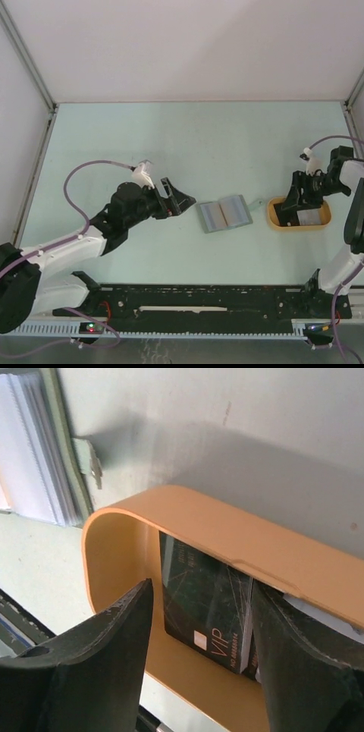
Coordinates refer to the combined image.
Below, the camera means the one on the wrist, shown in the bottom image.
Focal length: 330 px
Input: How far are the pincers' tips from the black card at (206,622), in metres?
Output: Distance is 0.030m.
